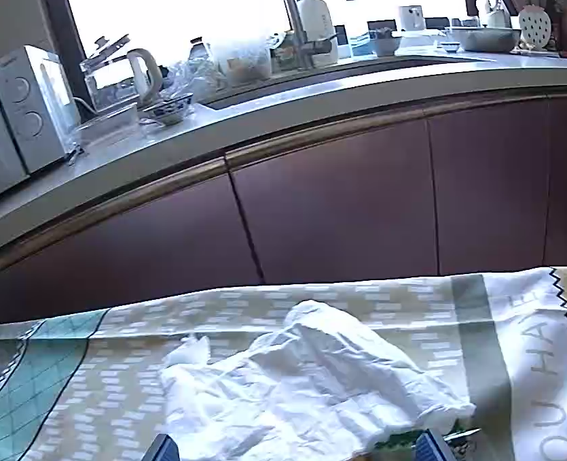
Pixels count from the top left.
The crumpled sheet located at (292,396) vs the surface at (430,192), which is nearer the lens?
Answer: The crumpled sheet located at (292,396) is closer to the camera.
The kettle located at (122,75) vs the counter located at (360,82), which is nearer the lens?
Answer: The counter is closer to the camera.
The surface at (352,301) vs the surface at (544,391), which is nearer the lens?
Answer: The surface at (544,391) is closer to the camera.
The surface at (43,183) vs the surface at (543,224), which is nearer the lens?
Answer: The surface at (43,183) is closer to the camera.
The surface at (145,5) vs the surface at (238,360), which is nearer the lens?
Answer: The surface at (238,360) is closer to the camera.
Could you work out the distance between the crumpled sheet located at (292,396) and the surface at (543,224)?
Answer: I get 36.1 inches.
